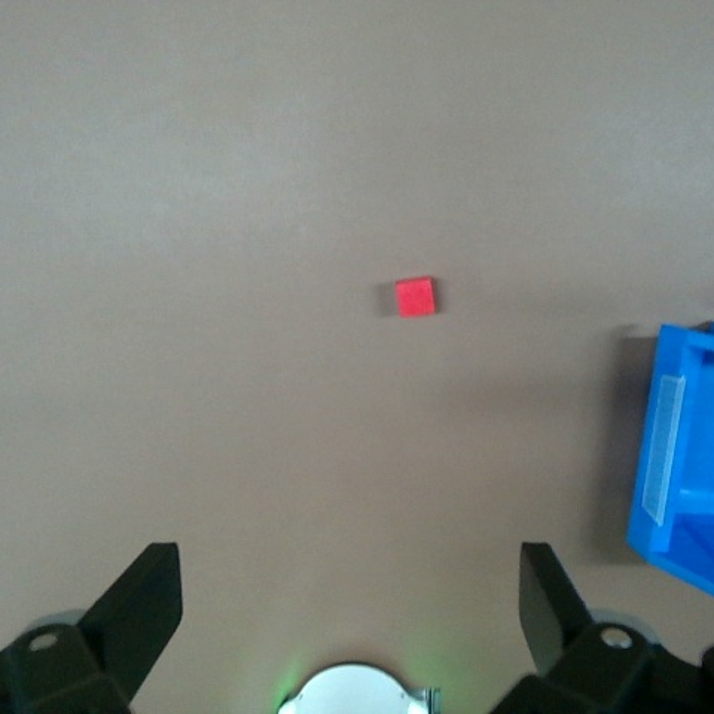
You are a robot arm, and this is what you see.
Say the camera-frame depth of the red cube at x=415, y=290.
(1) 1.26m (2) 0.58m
2
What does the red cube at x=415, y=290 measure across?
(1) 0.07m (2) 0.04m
2
